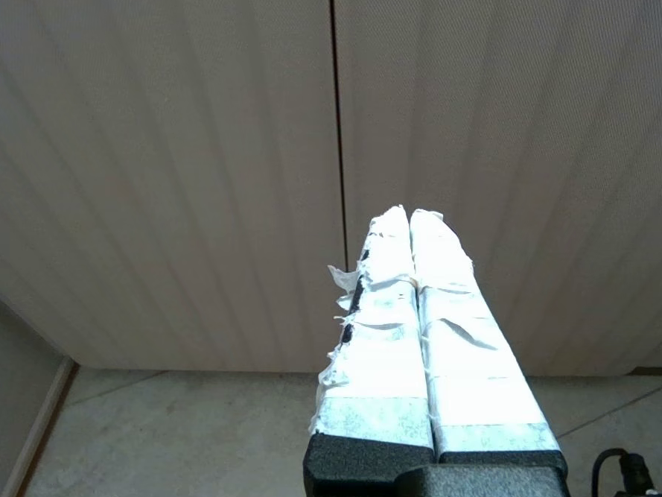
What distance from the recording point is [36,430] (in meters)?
0.73

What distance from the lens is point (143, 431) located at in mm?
750

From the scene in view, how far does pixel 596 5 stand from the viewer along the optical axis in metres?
0.28

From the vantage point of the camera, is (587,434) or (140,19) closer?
(140,19)

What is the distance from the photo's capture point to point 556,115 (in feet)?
1.14

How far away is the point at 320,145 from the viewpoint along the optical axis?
15.22 inches

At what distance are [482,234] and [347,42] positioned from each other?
23.1 cm

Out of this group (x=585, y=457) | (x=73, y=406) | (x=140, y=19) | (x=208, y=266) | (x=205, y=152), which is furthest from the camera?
(x=73, y=406)

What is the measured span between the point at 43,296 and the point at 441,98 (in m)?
0.52

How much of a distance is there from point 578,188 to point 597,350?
336 mm

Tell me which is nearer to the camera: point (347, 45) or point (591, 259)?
point (347, 45)

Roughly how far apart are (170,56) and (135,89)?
42mm

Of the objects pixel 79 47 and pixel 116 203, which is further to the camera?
pixel 116 203

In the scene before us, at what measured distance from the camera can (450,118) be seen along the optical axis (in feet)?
1.17

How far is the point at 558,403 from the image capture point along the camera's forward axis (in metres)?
0.73

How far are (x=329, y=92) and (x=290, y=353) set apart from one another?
0.43 meters

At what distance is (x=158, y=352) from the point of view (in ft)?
2.32

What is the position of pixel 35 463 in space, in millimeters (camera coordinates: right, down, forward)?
(-426, 312, 727)

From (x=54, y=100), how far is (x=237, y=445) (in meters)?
0.54

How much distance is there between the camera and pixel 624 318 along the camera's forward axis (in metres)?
0.57

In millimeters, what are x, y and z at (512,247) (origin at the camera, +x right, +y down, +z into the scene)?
(182, -1, 471)

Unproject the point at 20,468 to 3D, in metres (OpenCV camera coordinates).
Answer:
(-0.431, 0.307, 0.701)

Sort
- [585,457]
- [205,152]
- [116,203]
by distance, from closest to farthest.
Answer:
[205,152] < [116,203] < [585,457]
